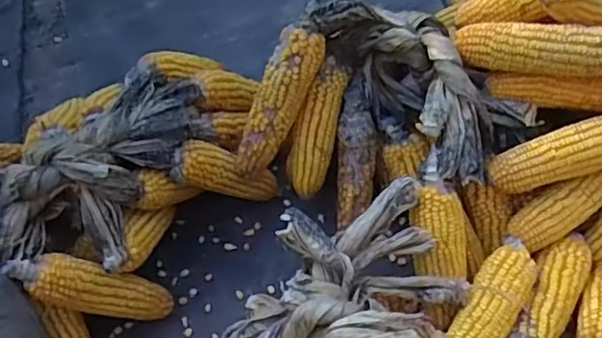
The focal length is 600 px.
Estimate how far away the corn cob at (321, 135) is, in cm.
78.4
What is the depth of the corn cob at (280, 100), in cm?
75.8
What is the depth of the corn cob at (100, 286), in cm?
71.7
